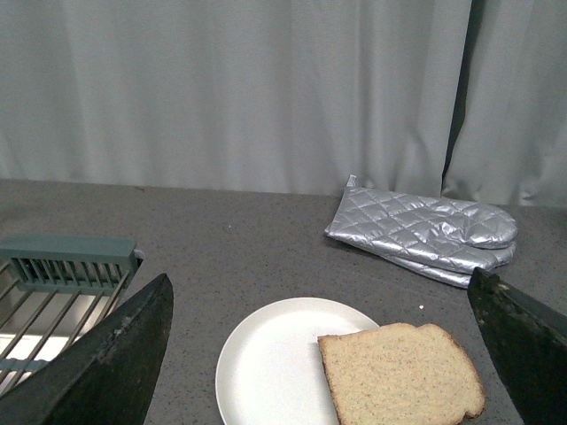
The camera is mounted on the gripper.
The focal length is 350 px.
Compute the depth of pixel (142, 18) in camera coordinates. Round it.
51 cm or so.

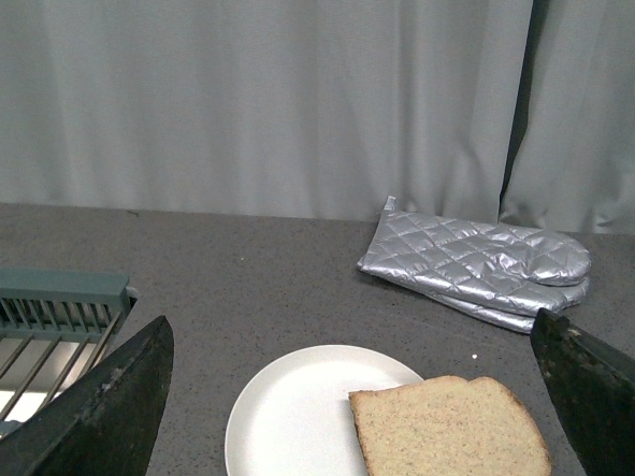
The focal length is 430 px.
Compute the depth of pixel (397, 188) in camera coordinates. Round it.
63 cm or so.

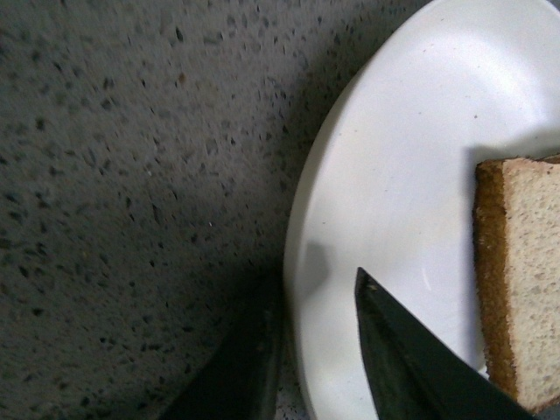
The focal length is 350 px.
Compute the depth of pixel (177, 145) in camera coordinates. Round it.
8 cm or so.

